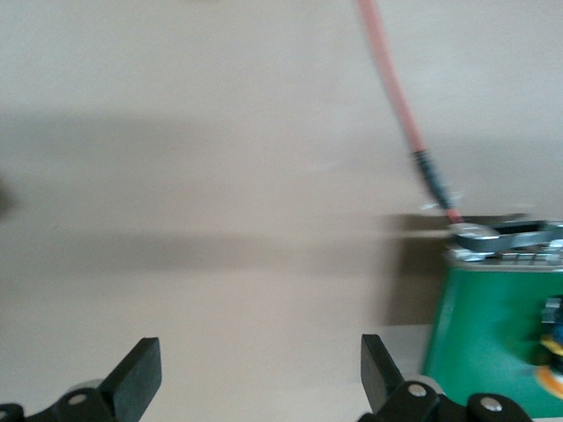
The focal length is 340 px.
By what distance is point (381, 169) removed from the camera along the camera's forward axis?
281mm

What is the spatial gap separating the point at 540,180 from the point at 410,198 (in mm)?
125

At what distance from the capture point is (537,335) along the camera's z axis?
273 mm

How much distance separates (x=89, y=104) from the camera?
236 mm

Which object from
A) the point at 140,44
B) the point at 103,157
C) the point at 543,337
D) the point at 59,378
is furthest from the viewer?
the point at 59,378

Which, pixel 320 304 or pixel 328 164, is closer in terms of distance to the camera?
pixel 328 164

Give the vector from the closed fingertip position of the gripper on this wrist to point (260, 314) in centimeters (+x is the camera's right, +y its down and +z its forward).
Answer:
(-1.1, 2.9, 14.9)

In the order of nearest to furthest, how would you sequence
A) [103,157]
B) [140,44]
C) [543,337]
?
[140,44]
[103,157]
[543,337]

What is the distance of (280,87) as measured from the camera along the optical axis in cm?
25.0

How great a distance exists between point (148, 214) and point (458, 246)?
0.772ft

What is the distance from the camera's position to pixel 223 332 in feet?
1.030

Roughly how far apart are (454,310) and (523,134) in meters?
0.163

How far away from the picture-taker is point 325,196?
28.3cm

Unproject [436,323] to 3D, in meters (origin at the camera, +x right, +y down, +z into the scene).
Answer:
(0.120, 0.086, 0.267)

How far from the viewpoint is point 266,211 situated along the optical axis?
0.280m

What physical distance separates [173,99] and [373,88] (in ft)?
0.487

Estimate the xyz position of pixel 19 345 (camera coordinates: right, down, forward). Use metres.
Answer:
(-0.227, 0.112, 0.290)

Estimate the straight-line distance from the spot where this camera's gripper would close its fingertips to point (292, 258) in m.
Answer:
0.137

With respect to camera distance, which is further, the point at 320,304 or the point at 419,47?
the point at 320,304

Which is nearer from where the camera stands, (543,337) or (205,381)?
(543,337)

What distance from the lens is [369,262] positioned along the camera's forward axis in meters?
0.310

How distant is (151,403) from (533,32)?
0.463 meters

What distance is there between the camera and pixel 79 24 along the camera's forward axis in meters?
0.219

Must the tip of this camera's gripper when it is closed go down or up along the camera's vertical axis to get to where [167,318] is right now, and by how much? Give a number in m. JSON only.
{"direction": "down", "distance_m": 0.030}

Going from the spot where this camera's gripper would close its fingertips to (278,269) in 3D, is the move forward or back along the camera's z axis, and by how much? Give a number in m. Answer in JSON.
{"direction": "forward", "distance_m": 0.136}

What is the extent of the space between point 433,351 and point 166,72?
0.293 metres

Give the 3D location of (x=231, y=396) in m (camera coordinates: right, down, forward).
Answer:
(-0.053, 0.183, 0.341)
